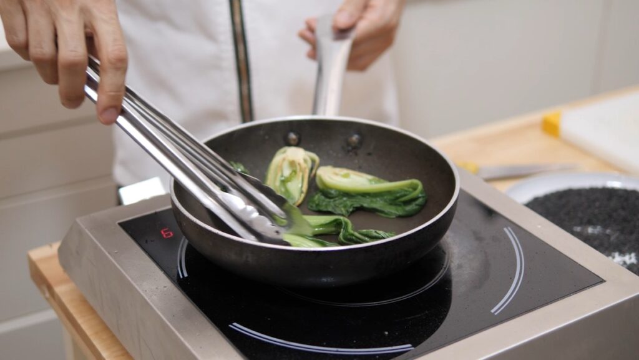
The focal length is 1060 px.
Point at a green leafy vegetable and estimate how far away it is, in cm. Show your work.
Position in the image: (365, 194)
Opposite edges: (314, 194), (425, 199)
Size in the image = √((425 − 314)² + (199 − 194)²) = 111 px
True size ≈ 10.1 cm
Distance from the camera = focal length × true size ÷ size in the image = 1060 × 10.1 ÷ 111 = 96.5 cm
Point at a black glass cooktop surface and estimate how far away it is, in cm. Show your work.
Position in the image: (376, 310)
Opposite edges: (185, 294), (599, 279)
Size in the image = √((599 − 185)² + (294 − 279)²) = 414 px
True size ≈ 33.3 cm
Distance from the camera = focal length × true size ÷ size in the image = 1060 × 33.3 ÷ 414 = 85.3 cm
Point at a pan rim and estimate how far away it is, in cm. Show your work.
Position in the image: (326, 249)
Opposite edges: (172, 195), (458, 177)
Size in the image = √((458 − 172)² + (195 − 177)²) = 287 px
True size ≈ 23.1 cm
Distance from the camera = focal length × true size ÷ size in the image = 1060 × 23.1 ÷ 287 = 85.3 cm
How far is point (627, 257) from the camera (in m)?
0.984
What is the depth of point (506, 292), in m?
0.851
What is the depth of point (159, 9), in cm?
129.8
